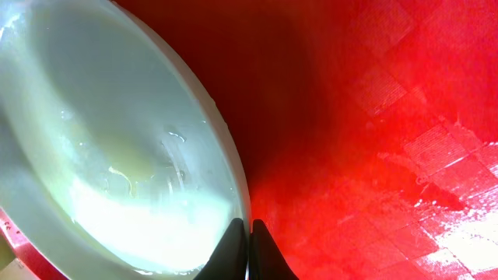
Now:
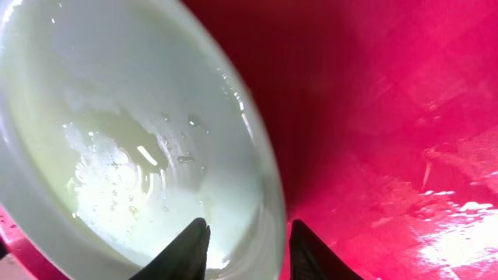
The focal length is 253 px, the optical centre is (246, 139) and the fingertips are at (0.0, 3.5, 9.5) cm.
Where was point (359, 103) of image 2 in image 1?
[314, 110]
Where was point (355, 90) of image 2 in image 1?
[308, 98]
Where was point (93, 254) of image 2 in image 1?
[91, 257]
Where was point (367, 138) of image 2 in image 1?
[324, 143]
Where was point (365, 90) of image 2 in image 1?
[317, 98]
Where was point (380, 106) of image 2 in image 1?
[332, 113]
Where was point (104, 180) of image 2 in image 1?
[96, 186]
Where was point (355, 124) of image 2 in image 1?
[312, 130]
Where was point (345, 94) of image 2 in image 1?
[300, 102]
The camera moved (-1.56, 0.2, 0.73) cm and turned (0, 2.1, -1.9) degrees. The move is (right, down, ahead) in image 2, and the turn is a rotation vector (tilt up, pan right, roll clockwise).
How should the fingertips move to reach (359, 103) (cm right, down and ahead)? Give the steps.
Same point in image 1: (314, 110)
Lens distortion: small
Without the rotation = (314, 110) rotated by (0, -2.1, 1.9) degrees = (305, 112)
Disparity in x = 305 - 359 = -54 px
Pixels from centre = 305 - 246 = 59 px
Depth = (focal length * move right - pixels from centre * move ahead) / disparity = (253 * (-1.56) - 59 * 0.73) / (-54) = (-394.68 - 43.07) / (-54) = -437.75 / (-54) = 8.1 cm
Right of the camera = (x - centre x) * depth / focal length = (359 - 246) * 8.1 / 253 = 3.6 cm
Down from the camera = (y - centre y) * depth / focal length = (103 - 139) * 8.1 / 253 = -1.2 cm
Offset = (right, down, depth) - fingertips = (3.6, -1.2, 8.1) - (0.0, 3.5, 9.5) = (3.6, -4.7, -1.4) cm
Between the fingers? no
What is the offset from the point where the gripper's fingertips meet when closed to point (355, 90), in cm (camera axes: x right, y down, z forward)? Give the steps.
Same point in image 1: (308, 98)
Lens distortion: small
Without the rotation = (308, 98) rotated by (0, -2.1, 1.9) degrees = (300, 100)
Disparity in x = 300 - 355 = -55 px
Pixels from centre = 300 - 246 = 54 px
Depth = (focal length * move right - pixels from centre * move ahead) / disparity = (253 * (-1.56) - 54 * 0.73) / (-55) = (-394.68 - 39.42) / (-55) = -434.1 / (-55) = 7.9 cm
Right of the camera = (x - centre x) * depth / focal length = (355 - 246) * 7.9 / 253 = 3.4 cm
Down from the camera = (y - centre y) * depth / focal length = (90 - 139) * 7.9 / 253 = -1.5 cm
Offset = (right, down, depth) - fingertips = (3.4, -1.5, 7.9) - (0.0, 3.5, 9.5) = (3.4, -5.0, -1.6) cm
Between the fingers? no
